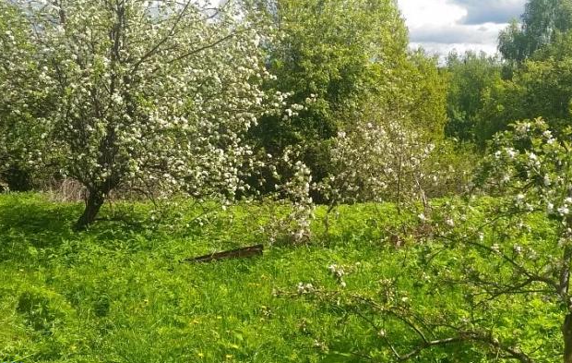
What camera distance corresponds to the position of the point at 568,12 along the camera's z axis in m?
43.0

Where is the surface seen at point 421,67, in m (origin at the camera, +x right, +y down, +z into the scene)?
(7.99, -6.71, 31.34)

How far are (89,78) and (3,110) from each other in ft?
7.23

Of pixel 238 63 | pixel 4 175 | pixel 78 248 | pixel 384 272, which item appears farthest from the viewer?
pixel 4 175

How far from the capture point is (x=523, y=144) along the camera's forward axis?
5.55 m

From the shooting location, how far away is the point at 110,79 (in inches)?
358

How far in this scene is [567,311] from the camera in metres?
4.48

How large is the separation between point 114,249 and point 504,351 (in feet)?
22.2

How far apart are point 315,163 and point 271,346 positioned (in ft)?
44.7

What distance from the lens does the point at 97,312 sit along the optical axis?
255 inches

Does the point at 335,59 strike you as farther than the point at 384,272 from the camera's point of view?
Yes

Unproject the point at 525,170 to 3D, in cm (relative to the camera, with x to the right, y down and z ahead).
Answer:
(199, -9, 436)

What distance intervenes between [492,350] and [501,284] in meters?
0.58

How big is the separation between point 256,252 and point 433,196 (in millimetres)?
9252

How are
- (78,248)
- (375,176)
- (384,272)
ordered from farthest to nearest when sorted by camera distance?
(375,176) > (78,248) > (384,272)

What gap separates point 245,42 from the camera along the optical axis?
1067 centimetres

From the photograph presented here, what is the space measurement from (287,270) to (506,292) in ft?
13.8

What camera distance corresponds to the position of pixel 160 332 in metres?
5.68

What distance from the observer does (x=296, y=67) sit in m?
19.8

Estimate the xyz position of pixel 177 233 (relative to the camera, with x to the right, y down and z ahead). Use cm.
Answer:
(-205, 98, 1021)

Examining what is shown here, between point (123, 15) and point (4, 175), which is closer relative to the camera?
point (123, 15)

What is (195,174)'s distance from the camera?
9.88 meters

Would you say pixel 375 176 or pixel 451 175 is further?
pixel 451 175
